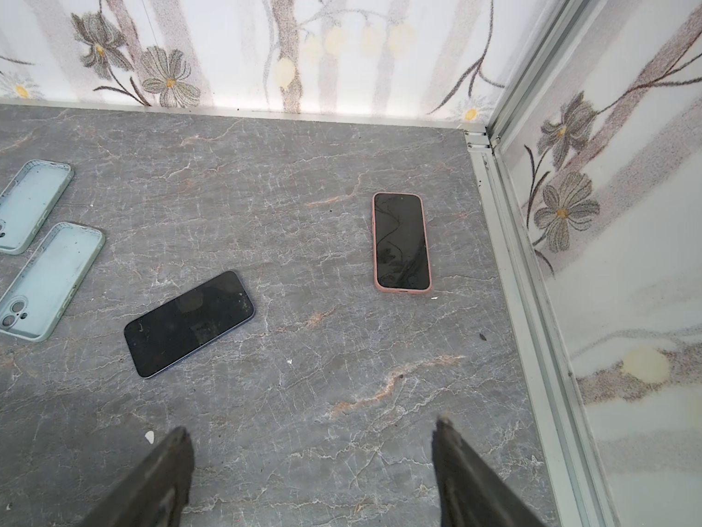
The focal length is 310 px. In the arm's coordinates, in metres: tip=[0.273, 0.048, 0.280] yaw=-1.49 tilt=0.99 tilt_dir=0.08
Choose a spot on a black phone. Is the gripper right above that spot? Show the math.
Black phone: at (208, 311)
Spot straight below the gripper: (309, 455)
Offset right in the picture: about -0.124 m
Offset up in the picture: about 0.148 m
Picture right, in the arm's axes = (cos(yaw), sin(yaw)) = (cos(-1.49), sin(-1.49)) = (0.081, -0.997)
Picture up, in the arm's axes = (-sin(yaw), cos(yaw)) = (0.997, 0.081)
Move = offset right * picture right + offset up * picture up = -0.124 * (0.081, -0.997) + 0.148 * (0.997, 0.081) = (0.138, 0.136) m
Target = tip + move = (0.273, 0.048) + (0.138, 0.136) = (0.411, 0.184) m
Distance to move = sqrt(0.138^2 + 0.136^2) = 0.194 m
Lined up (within 0.02 m)? 0.194 >= 0.02, so no
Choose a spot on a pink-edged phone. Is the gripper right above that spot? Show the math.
Pink-edged phone: at (402, 270)
Spot straight below the gripper: (309, 455)
Offset right in the picture: about 0.124 m
Offset up in the picture: about 0.199 m
Picture right, in the arm's axes = (cos(yaw), sin(yaw)) = (cos(-1.49), sin(-1.49)) = (0.081, -0.997)
Picture up, in the arm's axes = (-sin(yaw), cos(yaw)) = (0.997, 0.081)
Move = offset right * picture right + offset up * picture up = 0.124 * (0.081, -0.997) + 0.199 * (0.997, 0.081) = (0.208, -0.108) m
Target = tip + move = (0.273, 0.048) + (0.208, -0.108) = (0.481, -0.060) m
Distance to move = sqrt(0.208^2 + (-0.108)^2) = 0.234 m
Lined up (within 0.02 m)? 0.234 >= 0.02, so no
